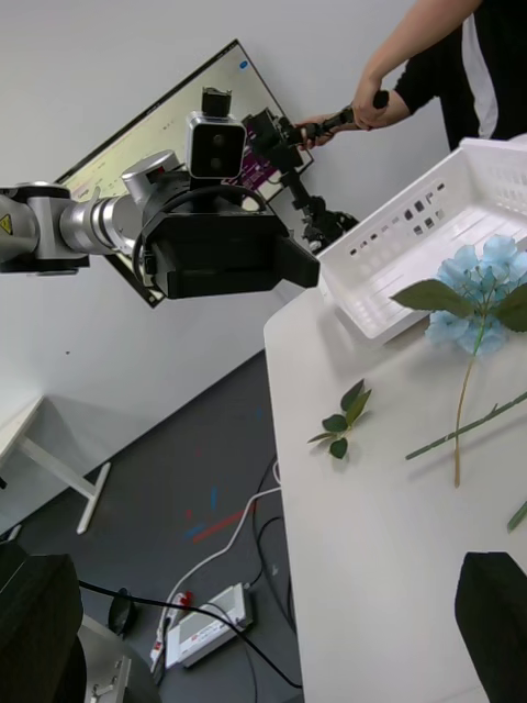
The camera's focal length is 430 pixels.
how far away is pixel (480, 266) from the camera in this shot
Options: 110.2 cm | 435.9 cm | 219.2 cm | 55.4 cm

55.4 cm

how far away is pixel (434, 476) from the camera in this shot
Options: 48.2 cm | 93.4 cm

48.2 cm

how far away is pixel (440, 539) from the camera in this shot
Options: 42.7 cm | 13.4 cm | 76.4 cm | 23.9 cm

42.7 cm

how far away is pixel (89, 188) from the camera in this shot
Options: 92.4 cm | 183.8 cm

183.8 cm

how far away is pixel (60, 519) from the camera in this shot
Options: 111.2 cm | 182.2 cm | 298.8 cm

298.8 cm

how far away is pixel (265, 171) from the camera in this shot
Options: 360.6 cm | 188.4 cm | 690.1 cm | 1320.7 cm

188.4 cm

